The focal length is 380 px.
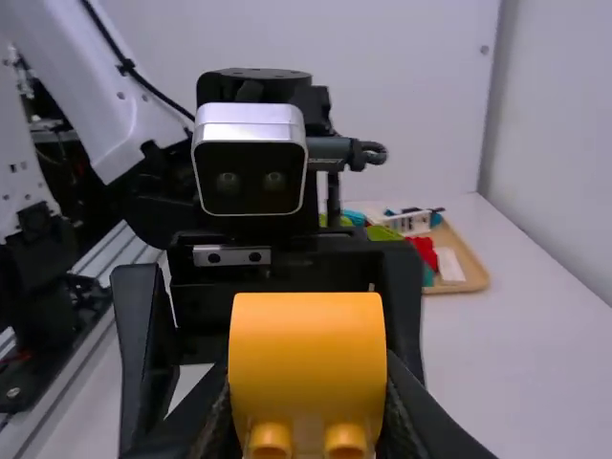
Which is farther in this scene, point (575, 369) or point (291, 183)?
point (575, 369)

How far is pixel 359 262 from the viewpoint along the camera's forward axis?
0.179m

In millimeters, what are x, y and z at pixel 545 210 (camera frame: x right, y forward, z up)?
(418, 653, 41)

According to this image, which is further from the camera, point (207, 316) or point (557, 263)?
point (557, 263)

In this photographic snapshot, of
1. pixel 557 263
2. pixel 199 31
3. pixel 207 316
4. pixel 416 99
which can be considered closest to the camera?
pixel 207 316

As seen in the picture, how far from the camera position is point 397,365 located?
0.266ft

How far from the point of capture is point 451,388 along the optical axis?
0.394 meters

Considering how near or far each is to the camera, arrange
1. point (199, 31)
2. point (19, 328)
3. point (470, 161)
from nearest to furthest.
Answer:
point (19, 328)
point (199, 31)
point (470, 161)

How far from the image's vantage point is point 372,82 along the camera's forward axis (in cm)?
76.8

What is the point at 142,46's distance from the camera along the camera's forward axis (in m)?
0.725

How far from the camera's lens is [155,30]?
71.3cm

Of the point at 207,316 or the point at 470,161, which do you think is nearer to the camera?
the point at 207,316

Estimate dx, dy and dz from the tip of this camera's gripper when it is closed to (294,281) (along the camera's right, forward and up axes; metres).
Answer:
(-0.007, 0.086, 0.012)

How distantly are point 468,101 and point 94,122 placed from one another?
0.750m

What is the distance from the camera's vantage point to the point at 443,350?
0.444 metres

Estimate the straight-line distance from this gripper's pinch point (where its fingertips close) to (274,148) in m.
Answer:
0.070

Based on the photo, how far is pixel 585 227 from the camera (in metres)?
0.561

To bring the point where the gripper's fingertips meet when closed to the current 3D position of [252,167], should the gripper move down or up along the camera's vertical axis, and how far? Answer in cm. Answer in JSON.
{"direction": "up", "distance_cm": 5.7}

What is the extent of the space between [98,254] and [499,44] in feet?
2.923

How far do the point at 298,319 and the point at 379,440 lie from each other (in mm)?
34

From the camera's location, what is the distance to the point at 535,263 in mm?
595

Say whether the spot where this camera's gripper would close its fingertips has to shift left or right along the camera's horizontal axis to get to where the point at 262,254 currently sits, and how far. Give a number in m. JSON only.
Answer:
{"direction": "left", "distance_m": 0.022}

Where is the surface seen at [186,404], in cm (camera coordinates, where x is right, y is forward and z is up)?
(-2.1, 6.6, -3.0)

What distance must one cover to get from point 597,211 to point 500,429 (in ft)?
1.226

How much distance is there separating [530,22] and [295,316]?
2.643 ft

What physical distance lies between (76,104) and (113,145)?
0.039 metres

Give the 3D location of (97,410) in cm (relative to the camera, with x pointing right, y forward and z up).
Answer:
(-22.7, 40.0, -19.1)
